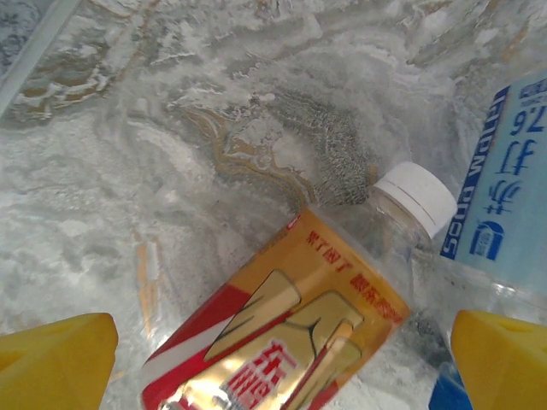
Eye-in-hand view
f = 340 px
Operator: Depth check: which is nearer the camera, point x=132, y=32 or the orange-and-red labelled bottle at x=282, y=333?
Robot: The orange-and-red labelled bottle at x=282, y=333.
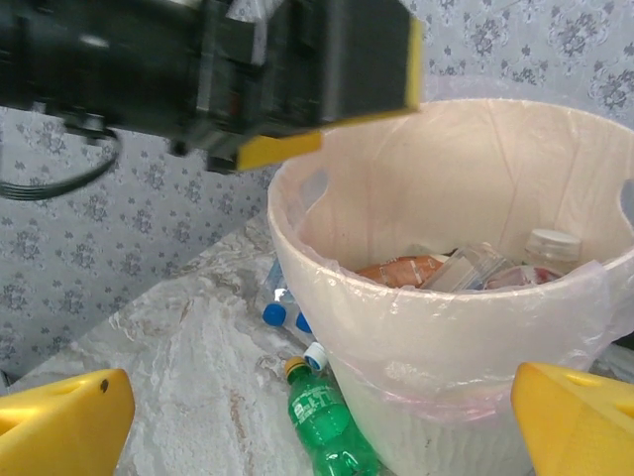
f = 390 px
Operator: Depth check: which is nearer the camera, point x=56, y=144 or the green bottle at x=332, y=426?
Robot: The green bottle at x=332, y=426.
